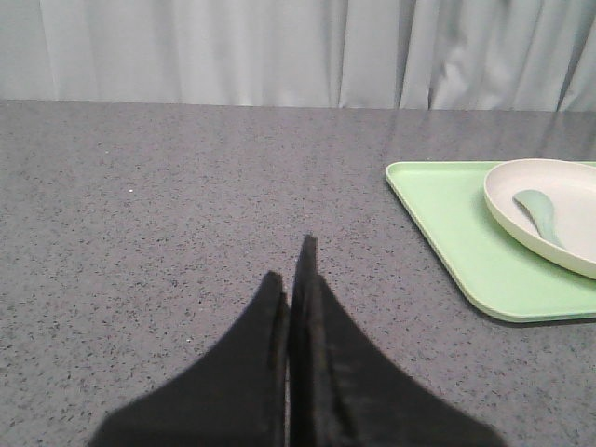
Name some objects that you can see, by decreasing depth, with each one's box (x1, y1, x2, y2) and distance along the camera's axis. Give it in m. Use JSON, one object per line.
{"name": "white curtain", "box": [0, 0, 596, 111], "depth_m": 0.758}
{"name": "green spoon", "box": [513, 190, 564, 249], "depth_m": 0.485}
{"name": "green tray", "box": [386, 162, 596, 322], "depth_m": 0.405}

